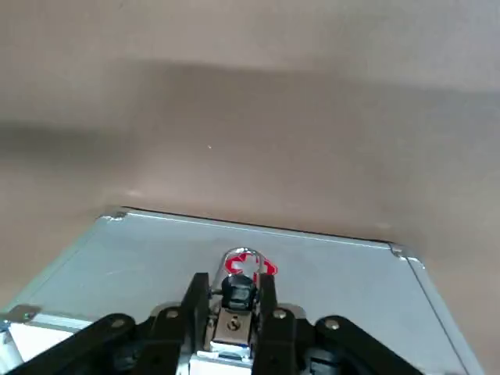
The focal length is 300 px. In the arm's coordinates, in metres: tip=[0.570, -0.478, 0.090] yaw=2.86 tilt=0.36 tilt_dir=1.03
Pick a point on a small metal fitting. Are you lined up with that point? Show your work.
Small metal fitting: at (234, 327)
Going straight down, the gripper lands at: (235, 290)
Gap right in the picture ≈ 0.004 m
Gap up in the picture ≈ 0.001 m
Picture right, in the arm's axes = (cos(yaw), sin(yaw)) = (cos(2.86), sin(2.86)) = (-0.961, 0.278)
Picture up, in the arm's axes = (-sin(yaw), cos(yaw)) = (-0.278, -0.961)
Move = gap right × picture right + gap up × picture up = 0.004 × (-0.961, 0.278) + 0.001 × (-0.278, -0.961) = (-0.004, 0.000) m
Target = tip + move = (0.570, -0.478) + (-0.004, 0.000) = (0.566, -0.478) m
Distance to move = √((-0.004)² + 0.000²) = 0.004 m
Lined up (within 0.02 m)? 0.004 < 0.02, so yes
